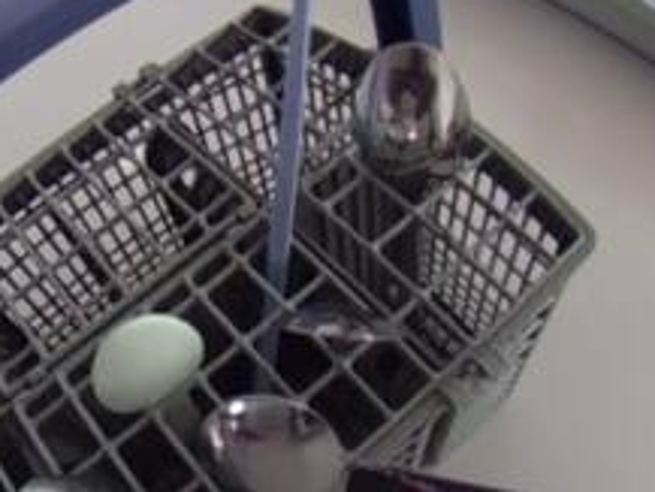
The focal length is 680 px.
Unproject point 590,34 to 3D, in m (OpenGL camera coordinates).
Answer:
(0.171, 0.132, -0.397)

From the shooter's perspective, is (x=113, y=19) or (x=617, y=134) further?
(x=113, y=19)

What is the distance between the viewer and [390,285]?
0.586 feet

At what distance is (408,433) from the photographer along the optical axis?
0.158 m

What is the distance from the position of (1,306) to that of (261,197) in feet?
0.278

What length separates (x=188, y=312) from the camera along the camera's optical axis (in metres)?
0.176

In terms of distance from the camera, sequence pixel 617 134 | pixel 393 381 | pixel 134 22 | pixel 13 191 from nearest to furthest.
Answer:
pixel 393 381 → pixel 13 191 → pixel 617 134 → pixel 134 22

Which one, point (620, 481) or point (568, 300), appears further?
point (568, 300)

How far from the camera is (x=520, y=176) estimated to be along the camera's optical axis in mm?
193

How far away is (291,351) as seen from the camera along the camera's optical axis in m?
0.172

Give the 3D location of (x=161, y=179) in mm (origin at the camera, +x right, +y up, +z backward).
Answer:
(-51, 21, -209)

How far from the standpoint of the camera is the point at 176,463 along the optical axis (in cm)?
15.6

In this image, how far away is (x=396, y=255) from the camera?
0.612ft

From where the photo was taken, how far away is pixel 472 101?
0.371m

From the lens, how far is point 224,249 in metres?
0.185

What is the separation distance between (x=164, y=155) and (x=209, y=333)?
7.0 centimetres

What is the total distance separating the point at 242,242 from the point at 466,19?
0.940 ft

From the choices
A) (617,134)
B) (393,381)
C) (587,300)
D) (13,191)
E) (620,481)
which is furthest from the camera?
(617,134)

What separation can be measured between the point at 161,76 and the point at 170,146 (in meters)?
0.029

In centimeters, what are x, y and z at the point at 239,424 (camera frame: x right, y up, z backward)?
(-1.7, -3.7, -13.7)

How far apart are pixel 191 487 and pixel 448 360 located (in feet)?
0.228

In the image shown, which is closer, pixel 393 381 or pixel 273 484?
pixel 273 484

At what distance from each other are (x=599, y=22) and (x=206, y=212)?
1.035ft
